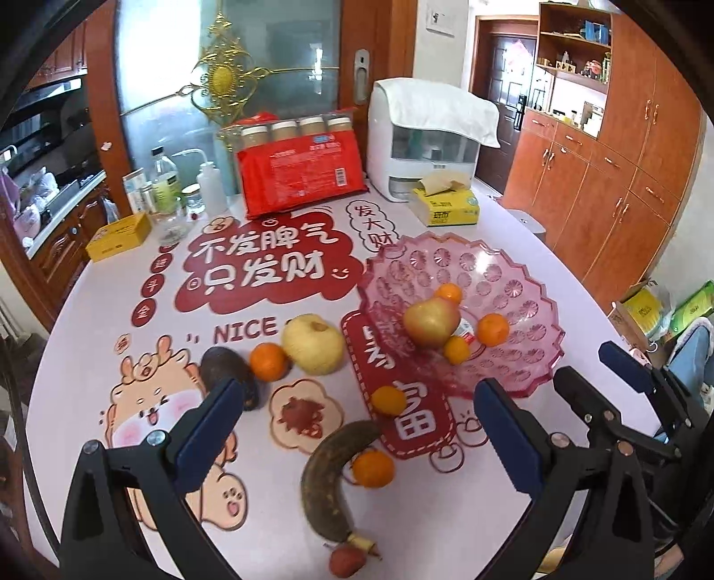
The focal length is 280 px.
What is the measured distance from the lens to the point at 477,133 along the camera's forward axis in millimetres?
491

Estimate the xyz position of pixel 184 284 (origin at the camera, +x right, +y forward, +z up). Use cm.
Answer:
(-29.5, 41.0, 3.1)

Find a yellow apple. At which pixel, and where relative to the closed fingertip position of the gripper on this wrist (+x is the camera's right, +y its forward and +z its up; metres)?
[315, 344], offset (-0.041, 0.146, -0.008)

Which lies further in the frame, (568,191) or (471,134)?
(568,191)

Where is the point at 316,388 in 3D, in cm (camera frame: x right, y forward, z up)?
(-4.5, 30.2, -9.9)

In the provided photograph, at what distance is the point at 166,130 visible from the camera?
484 millimetres

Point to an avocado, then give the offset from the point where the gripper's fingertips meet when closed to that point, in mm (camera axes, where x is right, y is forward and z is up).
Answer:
(226, 370), offset (-133, 125, -36)

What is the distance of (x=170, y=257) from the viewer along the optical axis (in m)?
0.463

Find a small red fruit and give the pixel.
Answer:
[346,560]

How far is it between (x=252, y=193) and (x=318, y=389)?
0.423 meters

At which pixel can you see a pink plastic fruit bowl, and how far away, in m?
(531, 286), 0.348 m

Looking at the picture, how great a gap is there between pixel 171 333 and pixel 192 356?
6.4 cm

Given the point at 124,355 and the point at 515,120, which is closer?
the point at 124,355

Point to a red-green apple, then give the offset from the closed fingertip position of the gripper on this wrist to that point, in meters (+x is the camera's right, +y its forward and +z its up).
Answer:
(431,321), offset (0.085, 0.168, 0.013)

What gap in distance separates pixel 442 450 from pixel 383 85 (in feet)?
2.074

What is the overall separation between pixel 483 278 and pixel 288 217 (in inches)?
16.10

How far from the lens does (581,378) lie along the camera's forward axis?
115mm

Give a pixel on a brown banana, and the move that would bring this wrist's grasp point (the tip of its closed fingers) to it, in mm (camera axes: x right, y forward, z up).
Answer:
[333, 473], offset (-20, 84, -120)

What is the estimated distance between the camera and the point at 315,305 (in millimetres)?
390

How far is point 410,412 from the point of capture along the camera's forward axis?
28.4cm

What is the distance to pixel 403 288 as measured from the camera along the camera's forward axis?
38.0 centimetres

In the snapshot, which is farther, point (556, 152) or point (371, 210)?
point (556, 152)

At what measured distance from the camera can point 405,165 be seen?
1.753 feet
